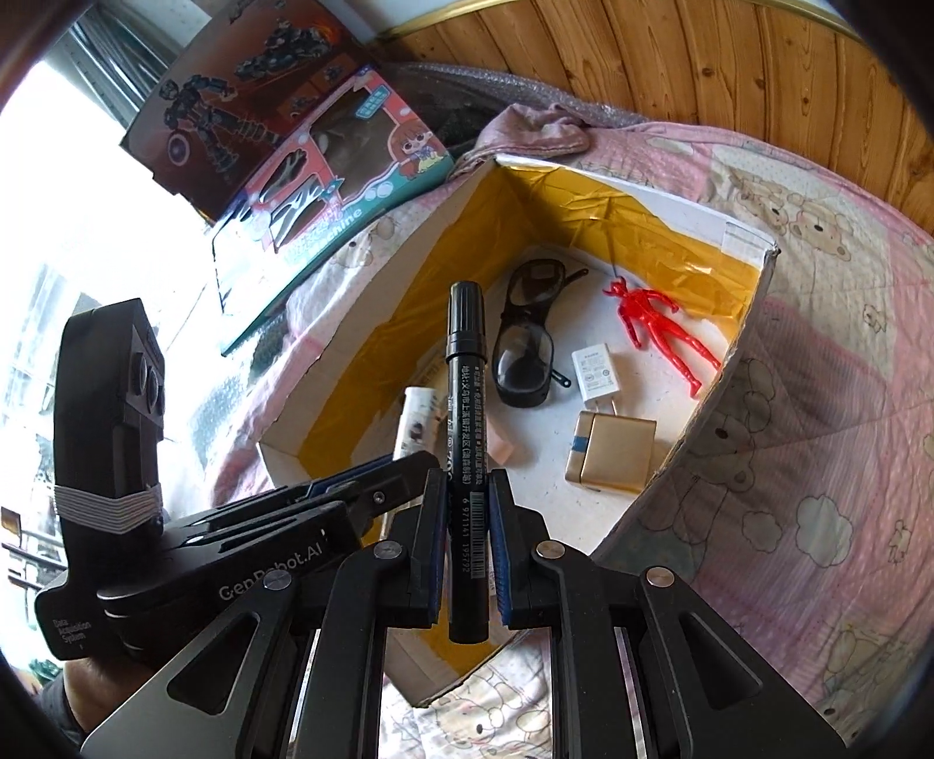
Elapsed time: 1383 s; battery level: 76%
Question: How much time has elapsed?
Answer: 1383 s

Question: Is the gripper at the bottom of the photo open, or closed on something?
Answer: It is closed on a black marker.

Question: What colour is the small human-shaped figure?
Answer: The small human-shaped figure is red.

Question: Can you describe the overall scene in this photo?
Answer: A gripper holds a black marker upright above a cardboard box lined with yellow-brown tape, while a second handheld gripper reaches in from the left. Inside the box are a red figure, dark glasses, a white adapter-like block, a gold-coloured box-shaped item and a white cylindrical item. The box rests on a pink patterned quilt, with wood panelling and colourful packaging behind it.

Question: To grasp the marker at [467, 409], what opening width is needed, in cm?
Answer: 1.3 cm.

